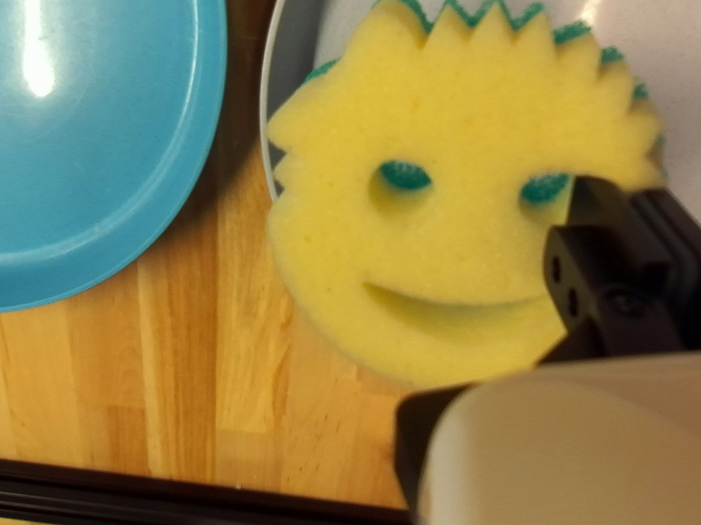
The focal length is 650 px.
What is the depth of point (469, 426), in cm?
7.3
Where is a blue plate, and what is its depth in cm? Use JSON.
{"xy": [0, 34], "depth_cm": 23.9}
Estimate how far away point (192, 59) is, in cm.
23.8
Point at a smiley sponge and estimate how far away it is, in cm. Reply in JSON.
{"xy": [441, 130], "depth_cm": 14.1}
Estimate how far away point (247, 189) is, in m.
0.265
